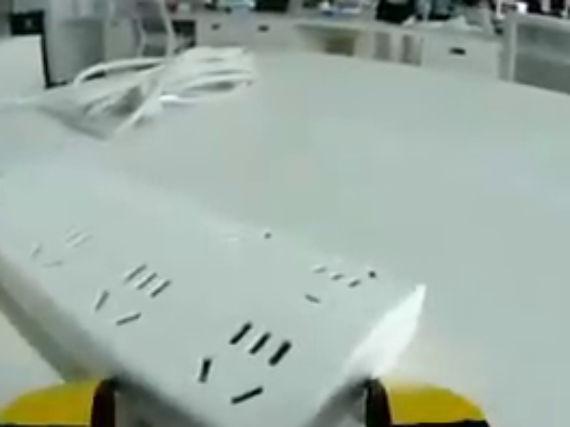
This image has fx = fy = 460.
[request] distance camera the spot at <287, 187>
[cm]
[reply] approximately 28.1 cm
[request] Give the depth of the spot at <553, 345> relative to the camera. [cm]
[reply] approximately 15.3 cm
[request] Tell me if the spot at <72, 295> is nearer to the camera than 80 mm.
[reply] no
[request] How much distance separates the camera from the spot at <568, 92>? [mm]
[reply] approximately 1175 mm
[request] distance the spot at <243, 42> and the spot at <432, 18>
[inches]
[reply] approximately 55.1 in
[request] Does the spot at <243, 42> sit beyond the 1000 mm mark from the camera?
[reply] yes
